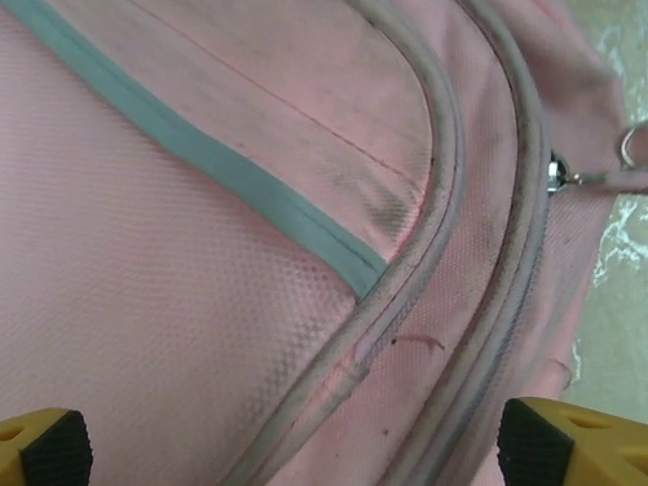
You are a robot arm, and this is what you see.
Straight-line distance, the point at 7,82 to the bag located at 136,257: 6.9 centimetres.
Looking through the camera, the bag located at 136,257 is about 11.9 centimetres away.
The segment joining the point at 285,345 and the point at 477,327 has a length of 4.2 centimetres.
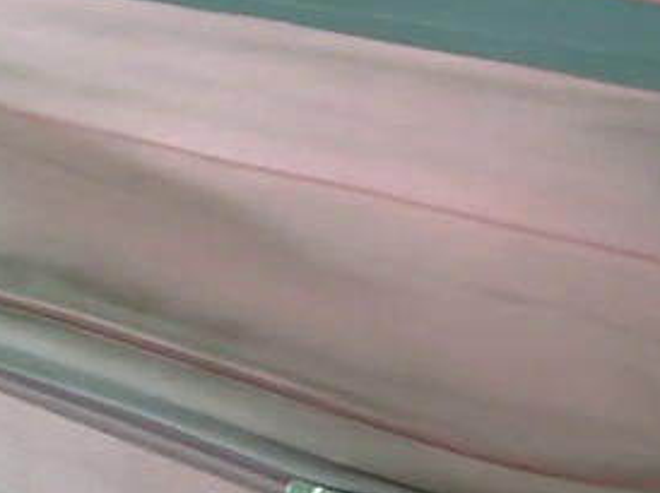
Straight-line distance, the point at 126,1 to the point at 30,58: 1.9 centimetres.
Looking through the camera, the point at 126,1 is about 14.9 centimetres away.
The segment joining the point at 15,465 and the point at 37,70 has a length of 6.2 centimetres.
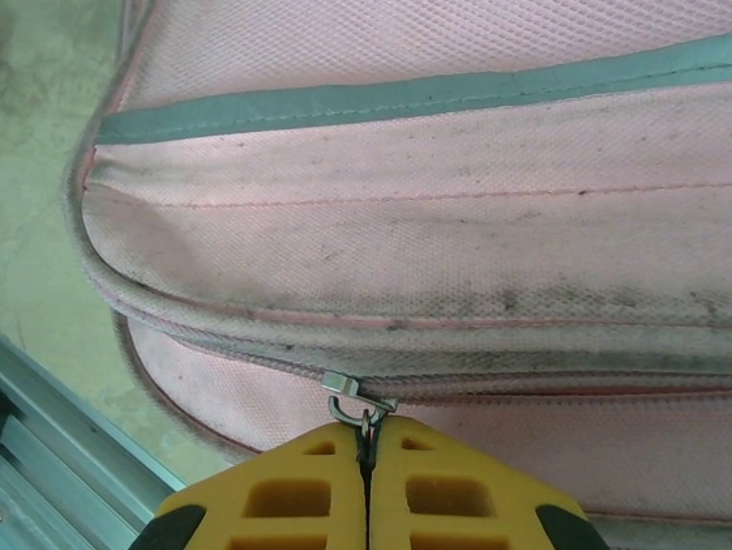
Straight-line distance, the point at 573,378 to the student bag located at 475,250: 2.7 centimetres.
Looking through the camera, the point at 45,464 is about 33.2 centimetres away.
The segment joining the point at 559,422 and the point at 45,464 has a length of 35.5 centimetres.
